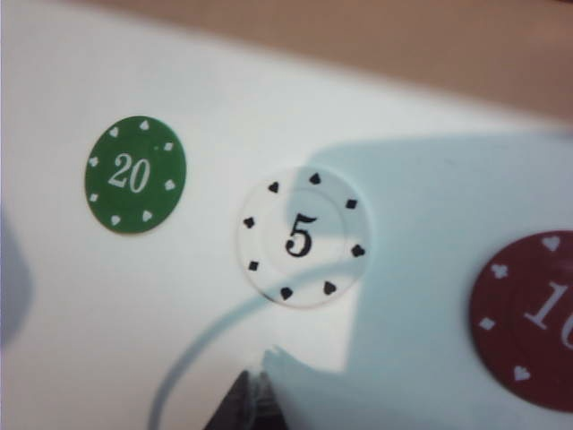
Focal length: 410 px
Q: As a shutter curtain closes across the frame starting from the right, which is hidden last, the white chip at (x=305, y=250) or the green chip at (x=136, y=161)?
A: The green chip.
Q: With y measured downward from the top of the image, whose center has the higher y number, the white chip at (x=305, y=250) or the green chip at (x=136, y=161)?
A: The white chip.
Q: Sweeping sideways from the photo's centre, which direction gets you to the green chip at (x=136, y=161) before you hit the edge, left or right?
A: Left.
